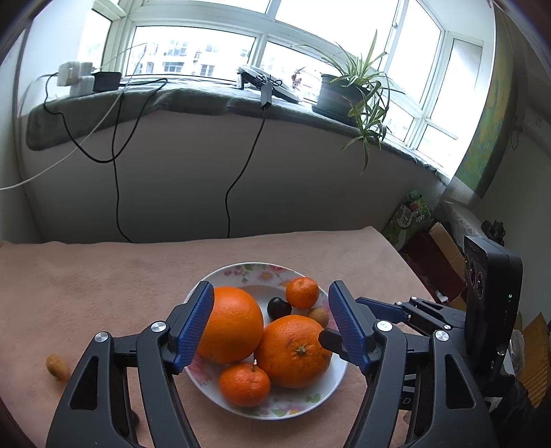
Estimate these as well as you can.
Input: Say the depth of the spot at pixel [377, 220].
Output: Close to 0.75 metres.
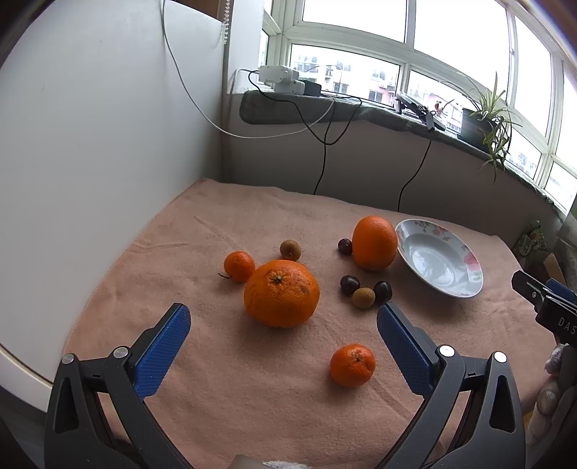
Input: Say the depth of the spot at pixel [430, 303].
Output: Close to 0.25 metres.
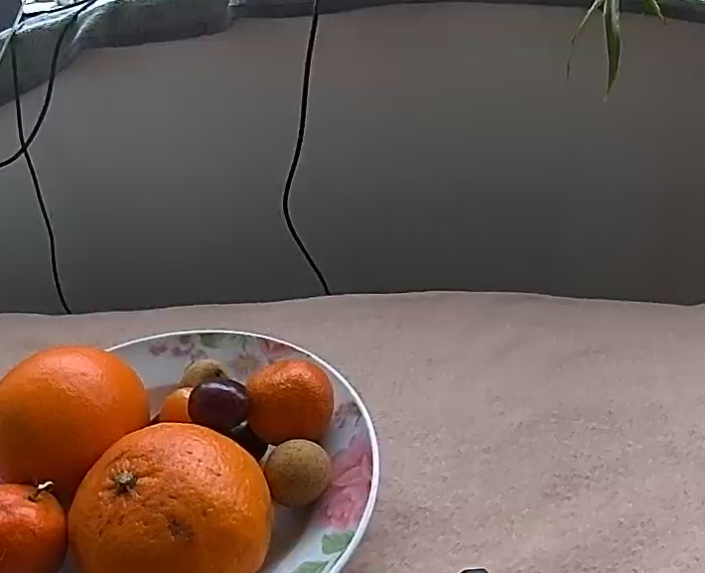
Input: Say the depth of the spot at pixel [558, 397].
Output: Close to 0.30 metres.
